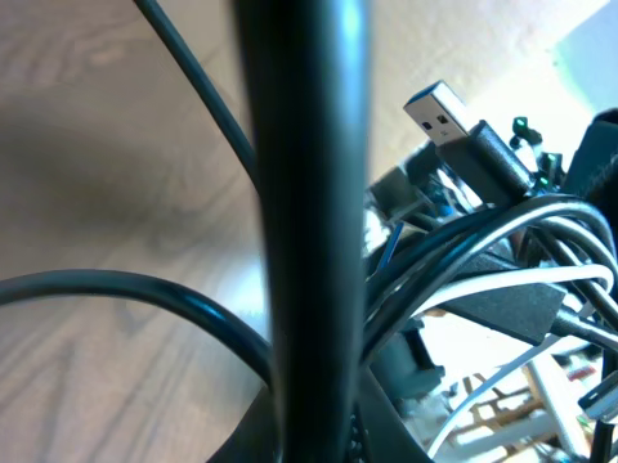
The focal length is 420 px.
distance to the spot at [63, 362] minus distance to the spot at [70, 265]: -4.9 centimetres
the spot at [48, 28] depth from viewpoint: 51.9 centimetres
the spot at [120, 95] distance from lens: 55.2 centimetres
